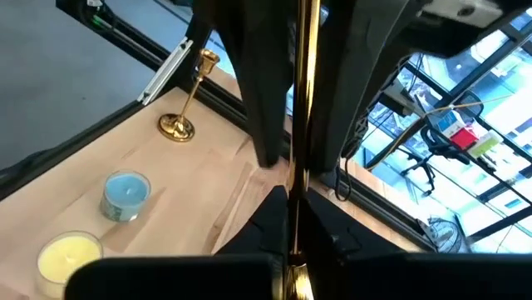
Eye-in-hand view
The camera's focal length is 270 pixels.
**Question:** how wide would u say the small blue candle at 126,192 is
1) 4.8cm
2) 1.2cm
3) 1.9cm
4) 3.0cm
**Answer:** 1

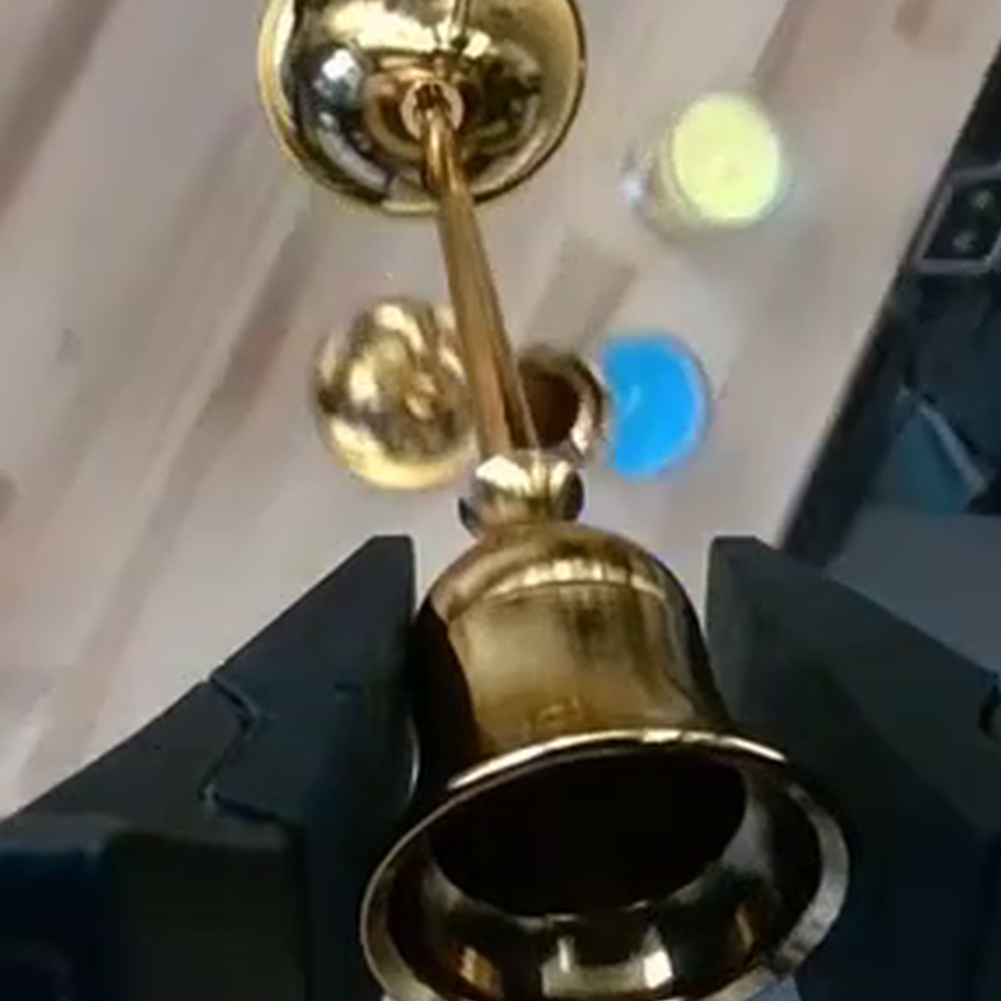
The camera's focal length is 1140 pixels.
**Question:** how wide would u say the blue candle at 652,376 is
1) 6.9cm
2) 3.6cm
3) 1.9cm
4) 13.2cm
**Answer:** 2

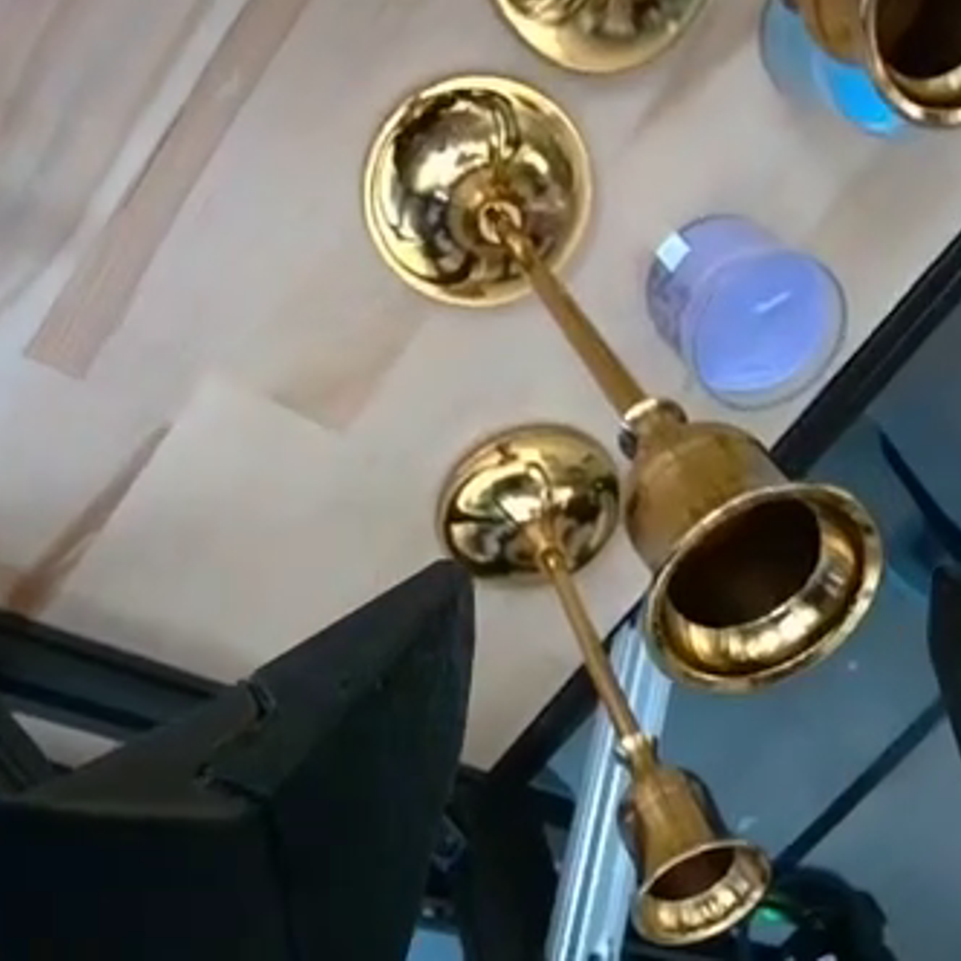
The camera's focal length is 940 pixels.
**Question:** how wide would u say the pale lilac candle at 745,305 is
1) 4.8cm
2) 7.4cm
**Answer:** 1

